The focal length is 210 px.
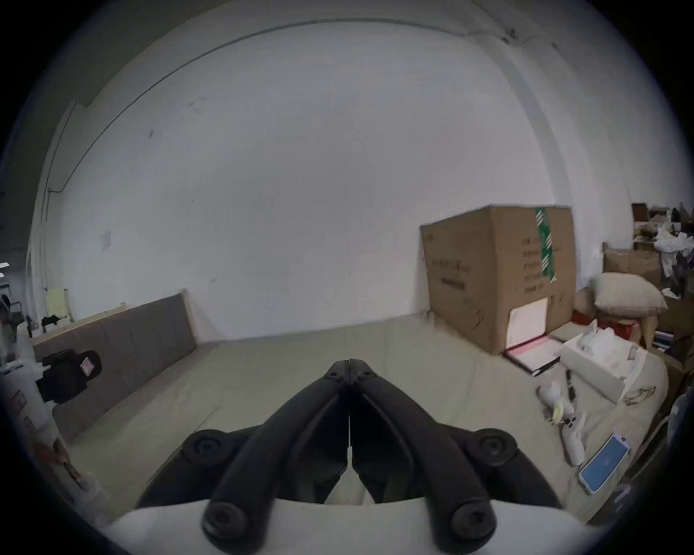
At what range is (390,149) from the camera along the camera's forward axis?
1021 mm

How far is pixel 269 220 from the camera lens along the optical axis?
1059mm

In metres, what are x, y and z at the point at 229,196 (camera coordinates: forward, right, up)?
(1.032, -0.700, 0.487)

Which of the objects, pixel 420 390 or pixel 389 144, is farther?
pixel 389 144

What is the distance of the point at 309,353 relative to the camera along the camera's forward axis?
2.759 feet

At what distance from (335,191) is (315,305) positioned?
63.6cm

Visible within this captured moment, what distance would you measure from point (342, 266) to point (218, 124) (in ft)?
4.340

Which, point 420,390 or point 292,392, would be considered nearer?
point 420,390

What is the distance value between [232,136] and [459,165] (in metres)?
1.447

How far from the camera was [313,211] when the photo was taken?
41.72 inches

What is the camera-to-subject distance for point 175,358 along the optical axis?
832mm

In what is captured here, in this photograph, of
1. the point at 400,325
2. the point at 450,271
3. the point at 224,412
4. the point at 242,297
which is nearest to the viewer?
the point at 224,412

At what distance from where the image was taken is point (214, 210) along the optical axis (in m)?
1.040

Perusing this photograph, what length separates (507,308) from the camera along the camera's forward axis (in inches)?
20.33

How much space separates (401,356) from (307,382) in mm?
343

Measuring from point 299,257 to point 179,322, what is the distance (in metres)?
0.866

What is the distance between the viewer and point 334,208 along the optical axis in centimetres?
106.0

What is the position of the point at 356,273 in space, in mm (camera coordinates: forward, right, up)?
(1104, 52, 24)

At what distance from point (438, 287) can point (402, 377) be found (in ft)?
1.845

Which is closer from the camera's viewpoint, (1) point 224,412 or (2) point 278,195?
(1) point 224,412

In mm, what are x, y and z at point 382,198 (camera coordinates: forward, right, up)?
(1059, 195, 435)

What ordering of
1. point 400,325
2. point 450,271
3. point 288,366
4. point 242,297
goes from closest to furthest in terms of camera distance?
point 288,366
point 450,271
point 400,325
point 242,297

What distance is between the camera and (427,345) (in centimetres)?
72.7
